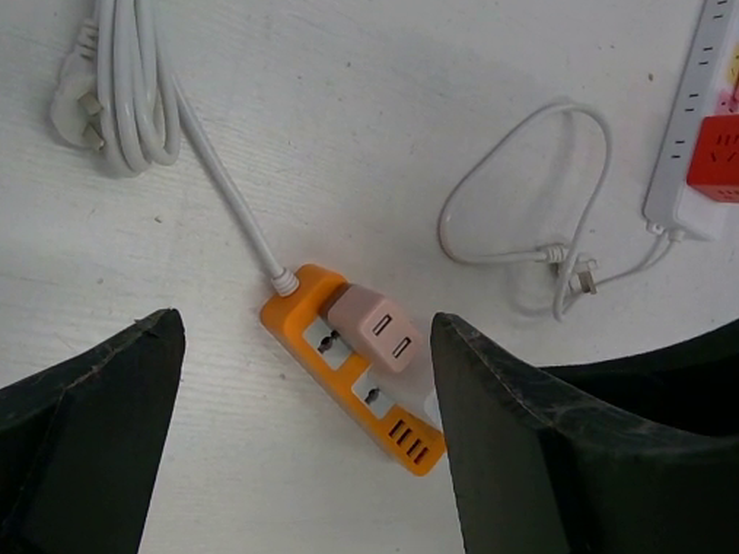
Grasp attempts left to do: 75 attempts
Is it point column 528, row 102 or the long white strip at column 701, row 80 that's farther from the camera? The long white strip at column 701, row 80.
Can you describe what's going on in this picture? A gripper's dark fingers reach in over a pale surface where an orange power strip lies with a pinkish adapter plugged into it. A bundled white cable runs from the strip to the upper left. On the right, a thinner white cord with a plug lies near a long white power strip that has a red block on it.
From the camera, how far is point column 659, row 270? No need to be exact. Roughly 547 mm.
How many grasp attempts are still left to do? 75 attempts
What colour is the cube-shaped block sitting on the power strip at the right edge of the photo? Red
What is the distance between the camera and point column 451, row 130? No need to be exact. Roughly 391 mm.
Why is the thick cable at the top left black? The thick cable at the top left is actually white, not black.
